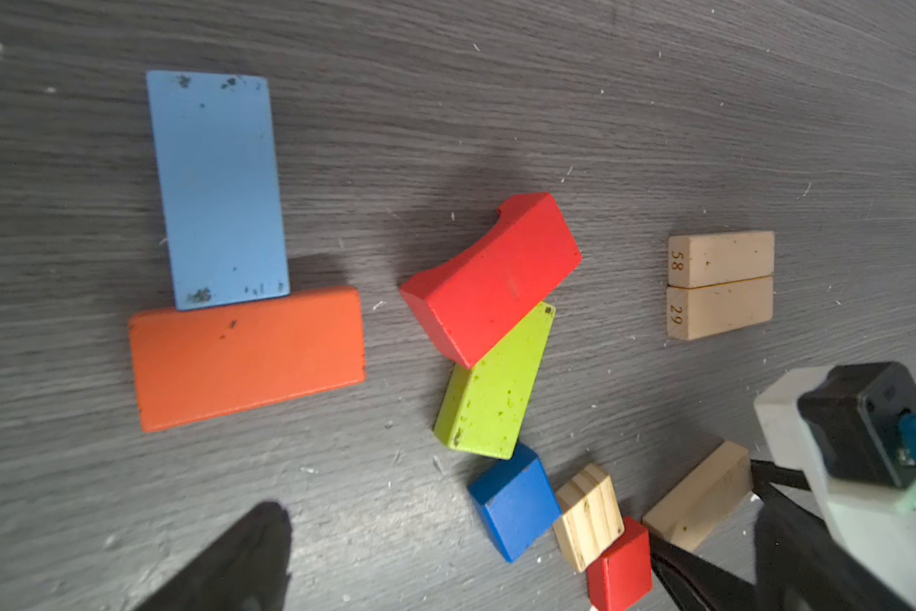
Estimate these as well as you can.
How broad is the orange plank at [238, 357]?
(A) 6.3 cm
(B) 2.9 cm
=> B
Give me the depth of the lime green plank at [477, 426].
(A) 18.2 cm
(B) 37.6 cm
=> A
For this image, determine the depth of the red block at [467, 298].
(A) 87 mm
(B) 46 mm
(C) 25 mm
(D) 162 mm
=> D
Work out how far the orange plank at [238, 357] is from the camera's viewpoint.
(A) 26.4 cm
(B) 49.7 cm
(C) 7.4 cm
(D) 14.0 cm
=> D
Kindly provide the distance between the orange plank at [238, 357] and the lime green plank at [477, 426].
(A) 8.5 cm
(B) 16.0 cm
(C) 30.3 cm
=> A
